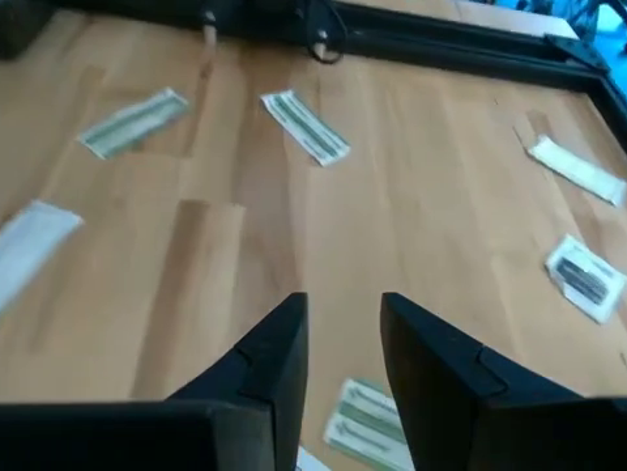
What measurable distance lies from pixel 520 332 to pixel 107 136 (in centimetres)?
32.1

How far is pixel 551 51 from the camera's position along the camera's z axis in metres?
0.488

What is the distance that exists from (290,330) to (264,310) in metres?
0.173

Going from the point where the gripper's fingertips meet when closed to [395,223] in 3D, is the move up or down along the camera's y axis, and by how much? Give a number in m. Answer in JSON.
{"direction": "up", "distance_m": 0.028}

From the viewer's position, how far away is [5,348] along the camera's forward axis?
0.213 m

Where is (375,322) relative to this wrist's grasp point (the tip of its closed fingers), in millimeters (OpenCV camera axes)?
(28, 35, 150)

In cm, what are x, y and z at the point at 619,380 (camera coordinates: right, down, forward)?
(19.2, 9.1, 26.5)

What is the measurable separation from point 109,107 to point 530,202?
35.1cm

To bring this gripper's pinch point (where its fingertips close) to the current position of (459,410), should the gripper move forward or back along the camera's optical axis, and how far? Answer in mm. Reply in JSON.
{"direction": "back", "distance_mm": 46}

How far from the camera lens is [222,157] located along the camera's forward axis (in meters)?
0.320

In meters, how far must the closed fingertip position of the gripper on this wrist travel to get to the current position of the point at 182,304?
0.162

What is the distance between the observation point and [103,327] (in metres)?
0.228

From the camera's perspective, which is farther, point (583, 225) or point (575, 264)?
point (583, 225)

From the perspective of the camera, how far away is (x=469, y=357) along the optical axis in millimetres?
70

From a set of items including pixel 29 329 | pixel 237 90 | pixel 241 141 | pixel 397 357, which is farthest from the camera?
pixel 237 90

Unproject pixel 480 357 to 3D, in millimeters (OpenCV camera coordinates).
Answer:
(27, 20, 70)

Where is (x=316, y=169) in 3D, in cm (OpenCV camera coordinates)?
(0.2, -5.1, 33.0)

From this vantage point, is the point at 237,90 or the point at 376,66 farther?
the point at 376,66

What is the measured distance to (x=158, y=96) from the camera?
351mm

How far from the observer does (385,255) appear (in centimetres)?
29.1

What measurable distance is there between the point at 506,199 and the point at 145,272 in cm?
28.1

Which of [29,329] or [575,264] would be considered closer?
[29,329]

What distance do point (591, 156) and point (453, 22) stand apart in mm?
212

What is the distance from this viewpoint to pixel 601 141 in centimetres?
42.4

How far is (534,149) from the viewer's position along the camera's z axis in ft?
1.287

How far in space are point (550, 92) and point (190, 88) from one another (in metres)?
0.384

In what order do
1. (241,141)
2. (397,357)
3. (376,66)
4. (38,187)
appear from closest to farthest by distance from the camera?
(397,357) < (38,187) < (241,141) < (376,66)
